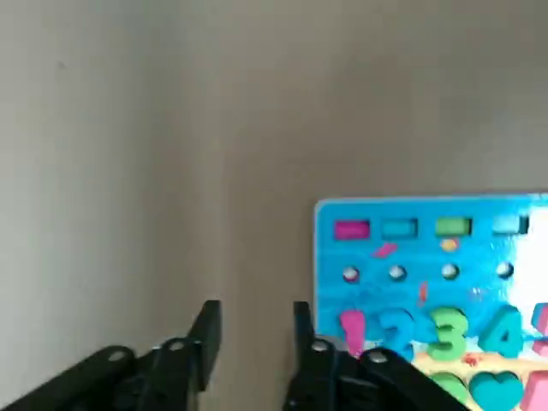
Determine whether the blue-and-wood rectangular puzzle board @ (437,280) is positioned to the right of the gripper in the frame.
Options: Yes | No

Yes

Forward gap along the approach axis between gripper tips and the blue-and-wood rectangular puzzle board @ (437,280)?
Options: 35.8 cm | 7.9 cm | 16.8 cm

7.9 cm

